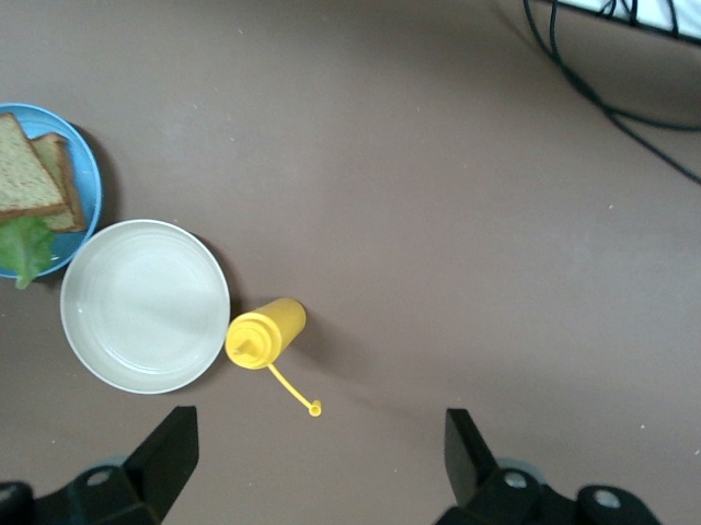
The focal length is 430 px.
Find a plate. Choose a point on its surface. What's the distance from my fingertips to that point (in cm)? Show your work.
Where the fingertips would meet: pixel (325, 418), depth ~ 16.4 cm
Plate: pixel (145, 290), depth ~ 49.1 cm
Forward = object depth - fingertip depth = 49.1 - 16.4 = 32.7 cm
Right of the fingertips ~ -23.2 cm
Down from the fingertips ~ -2.9 cm
Distance = sqrt(forward**2 + right**2 + down**2) = sqrt(32.7**2 + (-23.2)**2 + (-2.9)**2) = 40.2 cm
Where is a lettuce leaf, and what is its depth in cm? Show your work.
Position in the image: (25, 235)
Opposite edges: (27, 217), (27, 286)
Span in pixels = 286 - 217 = 69 px
Actual span ~ 7.9 cm
Distance from the camera = focal length * actual span / span in pixels = 430 * 7.9 / 69 = 49.2 cm
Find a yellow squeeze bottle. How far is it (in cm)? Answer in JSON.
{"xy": [259, 334], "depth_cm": 34.3}
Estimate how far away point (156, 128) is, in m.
0.490
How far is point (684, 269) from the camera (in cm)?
45.5
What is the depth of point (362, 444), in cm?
48.8
